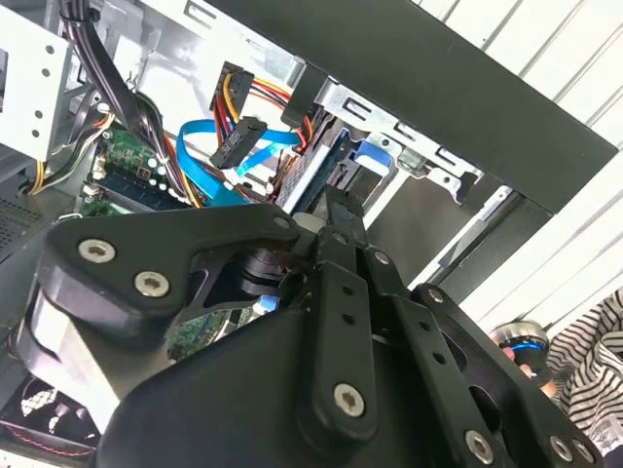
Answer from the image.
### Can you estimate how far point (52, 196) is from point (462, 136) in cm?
36.6 centimeters

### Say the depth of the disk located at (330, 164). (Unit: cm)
19.4 centimeters

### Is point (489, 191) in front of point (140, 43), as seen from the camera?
Yes

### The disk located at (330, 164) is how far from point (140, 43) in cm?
15.9 centimeters

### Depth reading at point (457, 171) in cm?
17.1 centimeters

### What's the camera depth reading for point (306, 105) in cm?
15.8 centimeters

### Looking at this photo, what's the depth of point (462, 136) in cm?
15.7 centimeters

